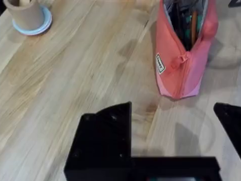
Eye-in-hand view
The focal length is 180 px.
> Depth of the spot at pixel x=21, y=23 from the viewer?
38.9 cm
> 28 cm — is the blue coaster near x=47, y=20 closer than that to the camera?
no
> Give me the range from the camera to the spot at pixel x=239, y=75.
37.4 cm
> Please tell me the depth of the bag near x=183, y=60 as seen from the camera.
28.6 cm
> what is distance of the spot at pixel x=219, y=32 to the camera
41.5 cm
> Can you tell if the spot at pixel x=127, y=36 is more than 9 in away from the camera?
yes
